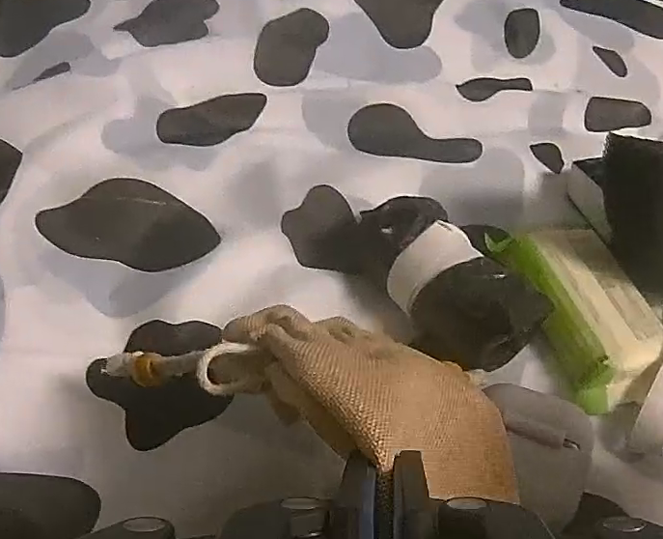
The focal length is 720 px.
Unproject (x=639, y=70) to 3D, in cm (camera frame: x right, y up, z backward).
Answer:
(21.7, 14.5, -46.6)

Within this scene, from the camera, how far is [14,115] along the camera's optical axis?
0.347 meters

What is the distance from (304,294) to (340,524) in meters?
0.209

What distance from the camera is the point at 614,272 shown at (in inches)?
12.56

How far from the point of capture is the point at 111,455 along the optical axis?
0.820 feet

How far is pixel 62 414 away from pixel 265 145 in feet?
0.593

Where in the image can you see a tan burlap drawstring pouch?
(394, 396)

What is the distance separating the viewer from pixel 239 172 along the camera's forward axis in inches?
14.05

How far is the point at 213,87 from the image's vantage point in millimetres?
398

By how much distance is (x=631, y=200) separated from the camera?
301mm

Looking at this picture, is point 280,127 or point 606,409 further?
point 280,127

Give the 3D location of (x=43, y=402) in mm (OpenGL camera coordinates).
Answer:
(-111, -50, -258)

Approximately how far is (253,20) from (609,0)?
0.284 meters

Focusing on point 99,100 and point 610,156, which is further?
point 99,100

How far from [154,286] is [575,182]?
0.739ft

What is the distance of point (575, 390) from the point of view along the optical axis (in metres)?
0.285

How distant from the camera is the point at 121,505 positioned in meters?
0.235

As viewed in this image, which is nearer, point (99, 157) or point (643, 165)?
point (643, 165)
